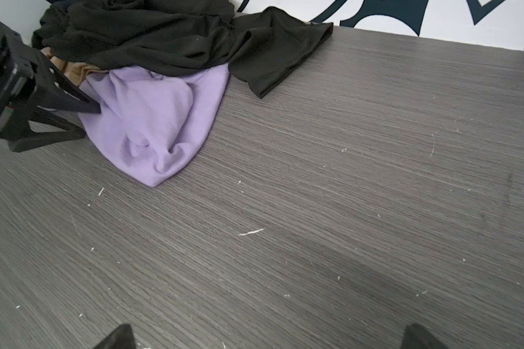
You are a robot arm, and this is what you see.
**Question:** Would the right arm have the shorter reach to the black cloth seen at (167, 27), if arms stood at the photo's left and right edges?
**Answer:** no

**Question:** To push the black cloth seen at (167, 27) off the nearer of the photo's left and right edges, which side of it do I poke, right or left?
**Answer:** right

